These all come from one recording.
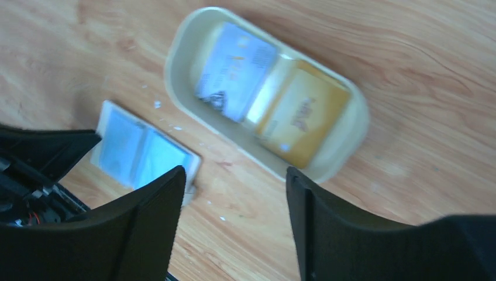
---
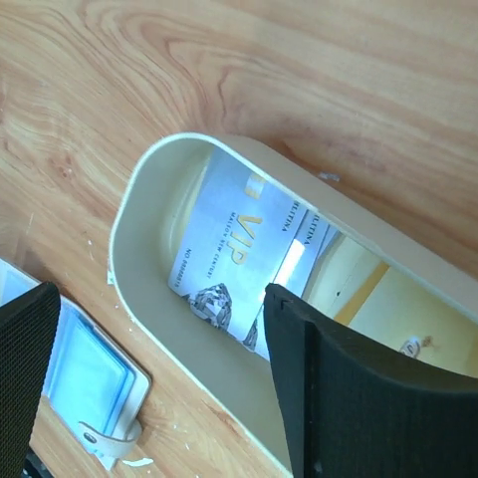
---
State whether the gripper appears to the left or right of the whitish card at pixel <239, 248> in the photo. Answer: Left
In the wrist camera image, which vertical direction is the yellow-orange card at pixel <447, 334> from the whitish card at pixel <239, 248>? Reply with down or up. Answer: Down
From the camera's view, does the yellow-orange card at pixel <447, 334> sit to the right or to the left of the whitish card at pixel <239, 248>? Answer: Right
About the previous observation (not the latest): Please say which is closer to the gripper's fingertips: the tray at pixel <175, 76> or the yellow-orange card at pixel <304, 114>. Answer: The yellow-orange card
